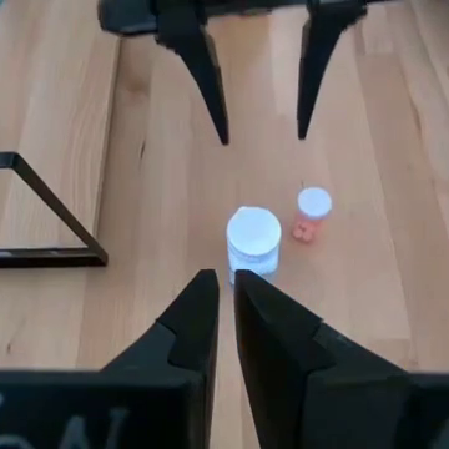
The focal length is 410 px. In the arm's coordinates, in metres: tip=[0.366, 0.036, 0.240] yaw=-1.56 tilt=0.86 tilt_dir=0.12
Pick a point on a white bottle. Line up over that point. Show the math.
White bottle: at (255, 226)
Spot straight below the gripper: (237, 388)
Offset right in the image ≈ 0.019 m
Offset up in the image ≈ 0.101 m
Image right, in the arm's axes = (cos(yaw), sin(yaw)) = (cos(-1.56), sin(-1.56)) = (0.011, -1.000)
Image up, in the arm's axes = (-sin(yaw), cos(yaw)) = (1.000, 0.011)
Move = offset right * image right + offset up * image up = 0.019 * (0.011, -1.000) + 0.101 * (1.000, 0.011) = (0.101, -0.018) m
Goal = tip + move = (0.366, 0.036) + (0.101, -0.018) = (0.467, 0.018) m
Distance to move = sqrt(0.101^2 + (-0.018)^2) = 0.103 m
Lined up to begin with (within 0.02 m)? 0.103 >= 0.02, so no
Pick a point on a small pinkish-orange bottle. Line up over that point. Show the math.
Small pinkish-orange bottle: at (313, 197)
Spot straight below the gripper: (237, 388)
Offset right in the image ≈ 0.068 m
Offset up in the image ≈ 0.135 m
Image right, in the arm's axes = (cos(yaw), sin(yaw)) = (cos(-1.56), sin(-1.56)) = (0.011, -1.000)
Image up, in the arm's axes = (-sin(yaw), cos(yaw)) = (1.000, 0.011)
Move = offset right * image right + offset up * image up = 0.068 * (0.011, -1.000) + 0.135 * (1.000, 0.011) = (0.136, -0.067) m
Goal = tip + move = (0.366, 0.036) + (0.136, -0.067) = (0.502, -0.031) m
Distance to move = sqrt(0.136^2 + (-0.067)^2) = 0.152 m
Lined up to begin with (within 0.02 m)? 0.152 >= 0.02, so no
